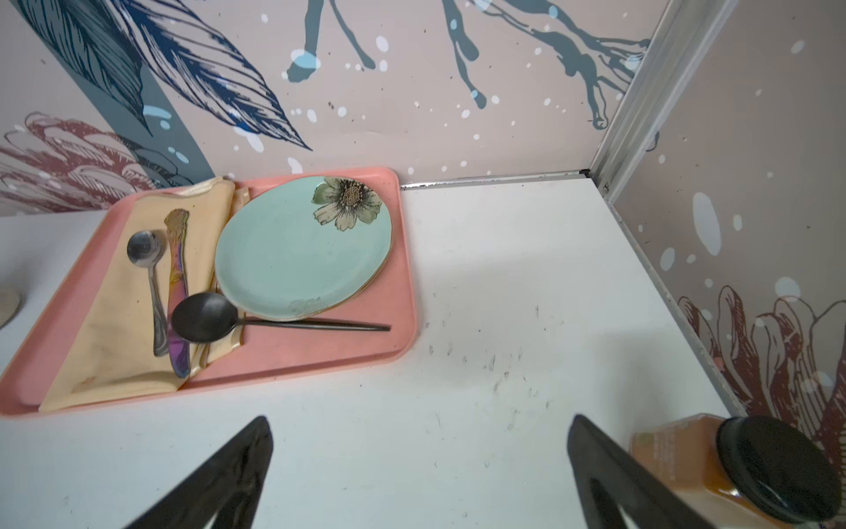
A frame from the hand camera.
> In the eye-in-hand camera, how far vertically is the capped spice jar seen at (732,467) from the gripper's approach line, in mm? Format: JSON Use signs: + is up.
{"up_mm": -69}
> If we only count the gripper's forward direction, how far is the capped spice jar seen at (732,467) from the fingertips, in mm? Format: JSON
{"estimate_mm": 31}
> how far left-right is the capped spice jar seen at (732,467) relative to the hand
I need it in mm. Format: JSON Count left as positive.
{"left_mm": -160}
